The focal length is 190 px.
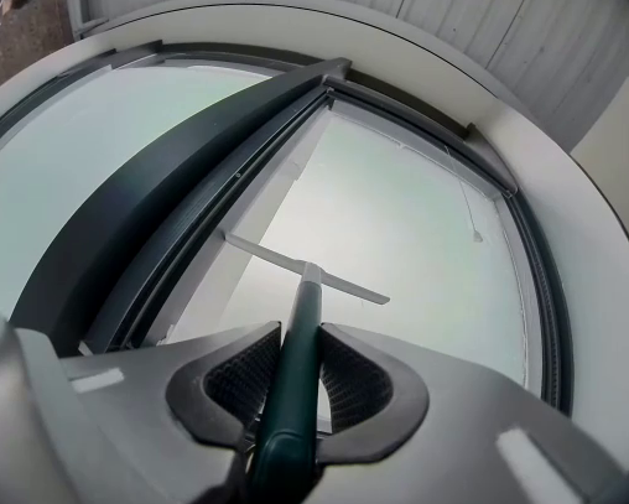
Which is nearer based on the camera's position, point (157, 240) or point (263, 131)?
point (157, 240)

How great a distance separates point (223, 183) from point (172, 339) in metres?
0.190

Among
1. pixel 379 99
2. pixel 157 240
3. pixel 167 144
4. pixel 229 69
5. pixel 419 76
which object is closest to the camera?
pixel 157 240

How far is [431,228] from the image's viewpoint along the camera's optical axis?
0.377 metres

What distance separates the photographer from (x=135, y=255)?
13.1 cm

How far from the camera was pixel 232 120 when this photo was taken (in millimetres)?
208

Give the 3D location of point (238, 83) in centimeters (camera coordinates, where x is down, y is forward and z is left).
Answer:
(-60.9, 49.7, 27.3)

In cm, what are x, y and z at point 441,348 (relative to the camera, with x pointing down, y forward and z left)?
(15.8, 25.7, -20.3)

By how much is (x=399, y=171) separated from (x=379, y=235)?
0.246 metres

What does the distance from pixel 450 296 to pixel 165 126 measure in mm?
717

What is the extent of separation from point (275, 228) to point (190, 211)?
13.1cm

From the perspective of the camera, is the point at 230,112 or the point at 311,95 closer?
the point at 230,112

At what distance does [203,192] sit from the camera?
0.178 meters

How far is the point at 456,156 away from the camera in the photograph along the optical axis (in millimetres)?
469

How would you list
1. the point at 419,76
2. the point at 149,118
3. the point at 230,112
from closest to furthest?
the point at 230,112 → the point at 149,118 → the point at 419,76

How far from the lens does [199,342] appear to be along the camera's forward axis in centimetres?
6.2

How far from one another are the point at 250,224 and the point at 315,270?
144 millimetres

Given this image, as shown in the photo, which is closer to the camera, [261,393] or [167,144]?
[261,393]

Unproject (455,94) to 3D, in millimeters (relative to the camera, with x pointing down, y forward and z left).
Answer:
(-907, 744, -855)

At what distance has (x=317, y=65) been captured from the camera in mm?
494

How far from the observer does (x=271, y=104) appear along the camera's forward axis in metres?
0.268

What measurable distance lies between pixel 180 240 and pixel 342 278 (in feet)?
0.680

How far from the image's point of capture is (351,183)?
0.370 m
